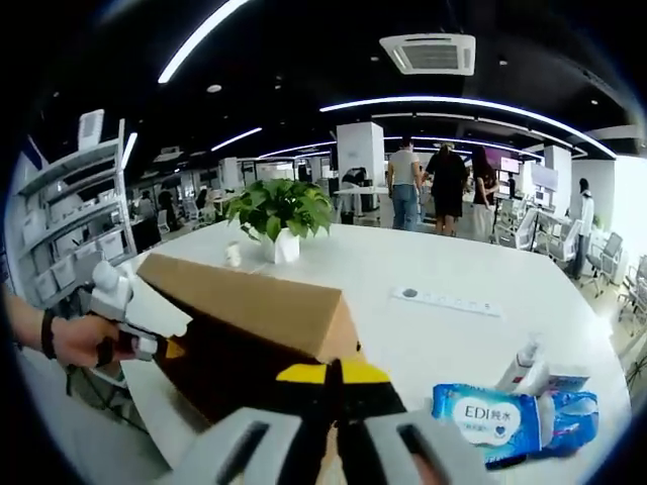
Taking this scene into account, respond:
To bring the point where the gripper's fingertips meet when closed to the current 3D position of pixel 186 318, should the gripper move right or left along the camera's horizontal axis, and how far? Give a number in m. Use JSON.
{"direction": "left", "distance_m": 0.386}

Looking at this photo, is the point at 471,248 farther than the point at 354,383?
Yes

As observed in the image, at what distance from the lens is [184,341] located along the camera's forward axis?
273mm

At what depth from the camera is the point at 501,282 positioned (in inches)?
20.11

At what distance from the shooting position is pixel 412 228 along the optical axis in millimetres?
2816

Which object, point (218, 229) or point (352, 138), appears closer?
point (218, 229)

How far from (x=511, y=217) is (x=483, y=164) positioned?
5.172 feet

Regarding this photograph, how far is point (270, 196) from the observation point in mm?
599

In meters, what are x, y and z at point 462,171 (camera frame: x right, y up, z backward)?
(1.671, 1.144, -2.209)

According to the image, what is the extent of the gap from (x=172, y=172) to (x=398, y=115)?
6.105 m

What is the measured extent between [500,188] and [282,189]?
3.192 metres

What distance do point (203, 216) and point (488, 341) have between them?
229.69 inches

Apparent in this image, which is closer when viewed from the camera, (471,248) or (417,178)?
(471,248)

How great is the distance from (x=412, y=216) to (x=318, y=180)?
3861mm

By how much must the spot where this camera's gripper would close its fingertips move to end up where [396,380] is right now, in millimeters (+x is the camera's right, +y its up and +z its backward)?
(89, -135, -159)

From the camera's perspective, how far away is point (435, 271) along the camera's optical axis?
2.041 feet

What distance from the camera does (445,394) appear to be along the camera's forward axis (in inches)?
8.35

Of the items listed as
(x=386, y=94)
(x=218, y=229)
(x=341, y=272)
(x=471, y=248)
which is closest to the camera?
(x=341, y=272)

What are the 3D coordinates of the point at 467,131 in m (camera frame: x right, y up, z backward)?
(3.839, 3.658, -4.363)

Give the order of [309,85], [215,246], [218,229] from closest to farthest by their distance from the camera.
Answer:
1. [215,246]
2. [218,229]
3. [309,85]

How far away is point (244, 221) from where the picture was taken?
640 millimetres

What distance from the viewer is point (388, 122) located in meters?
4.931

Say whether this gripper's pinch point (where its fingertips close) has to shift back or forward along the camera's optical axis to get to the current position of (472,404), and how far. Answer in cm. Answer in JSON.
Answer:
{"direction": "forward", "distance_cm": 5.7}

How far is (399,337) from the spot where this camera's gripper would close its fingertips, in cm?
29.2

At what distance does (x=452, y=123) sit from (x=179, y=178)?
24.566ft

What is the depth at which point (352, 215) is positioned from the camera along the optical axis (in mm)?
4065

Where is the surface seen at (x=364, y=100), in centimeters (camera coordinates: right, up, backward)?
(61.3, 310.5, -326.6)
